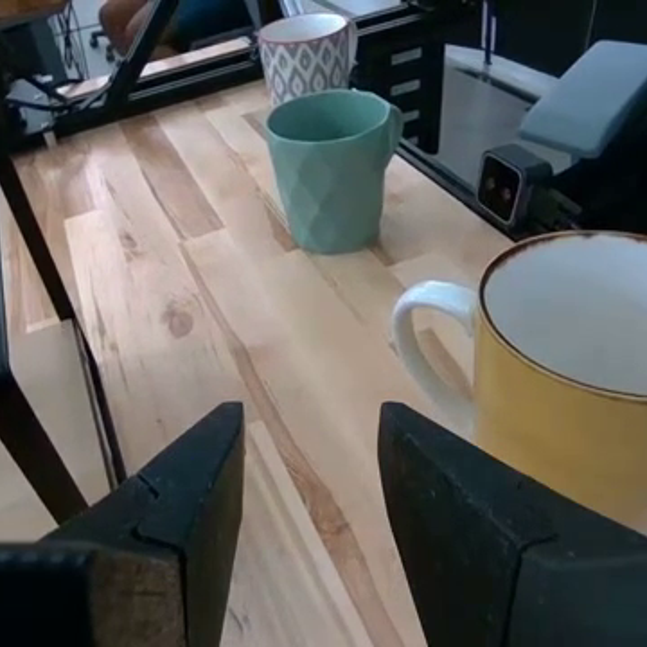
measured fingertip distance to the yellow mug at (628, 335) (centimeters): 18
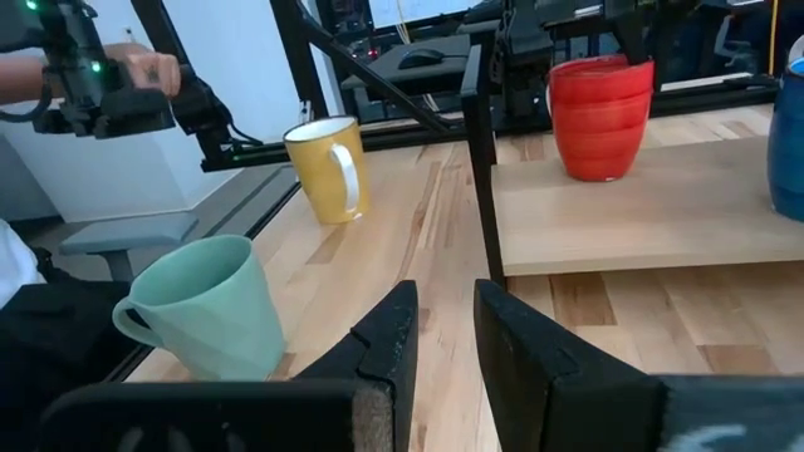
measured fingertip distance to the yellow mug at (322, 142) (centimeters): 39
